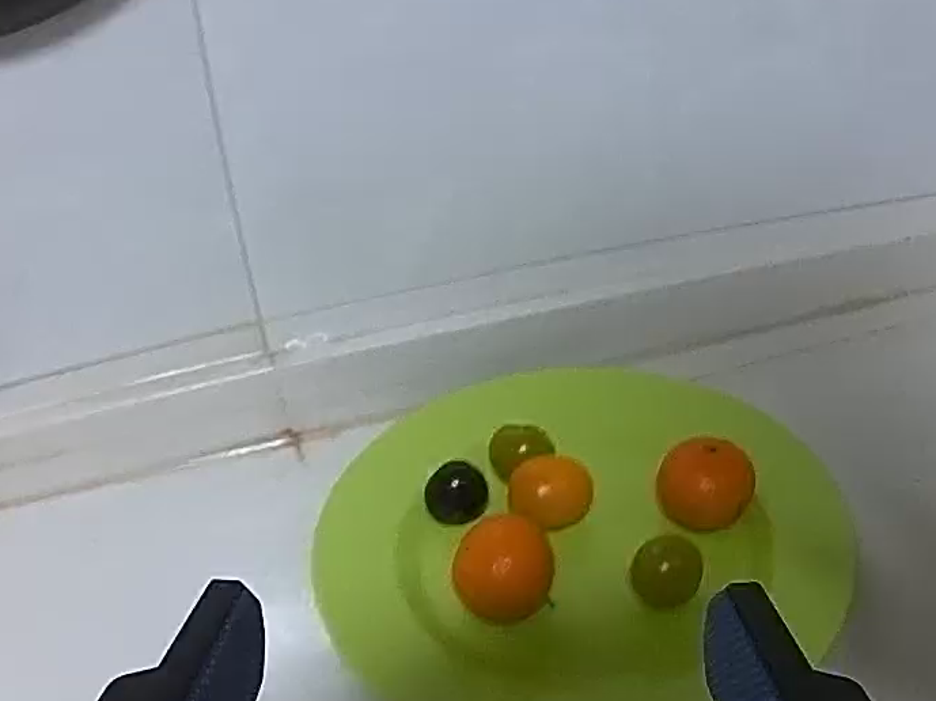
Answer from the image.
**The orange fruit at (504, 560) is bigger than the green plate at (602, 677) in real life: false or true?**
false

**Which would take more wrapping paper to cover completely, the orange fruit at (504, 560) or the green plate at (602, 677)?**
the green plate

